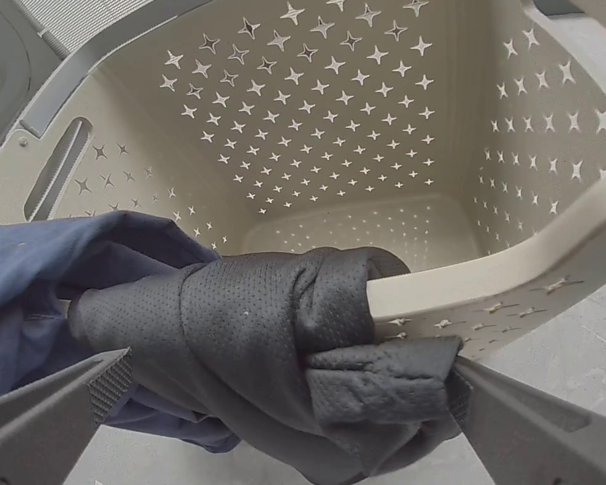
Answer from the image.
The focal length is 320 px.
### Distance from the spot at column 303, row 131 to the blue cloth located at column 10, row 278 (centimeters)?
I get 30.0 centimetres.

### How far apart, point to point, are the spot at column 400, row 180 and the spot at column 176, row 373 (centimeters)?
Somewhere around 37.1 centimetres.

### I'd like the distance from the camera to the black cloth located at column 273, row 337. Report lengths in centimeters.
Depth: 8.1 centimetres.

### So is the blue cloth located at column 10, row 278 further from the camera than 7 centimetres, would you say?
Yes.

### For the spot at column 29, row 120 and the spot at column 400, row 180, whose distance to the camera is larger?
The spot at column 400, row 180 is the farther one.

### Which is farther from the spot the photo was taken from, the spot at column 265, row 210 or the spot at column 341, row 2?
That would be the spot at column 265, row 210.

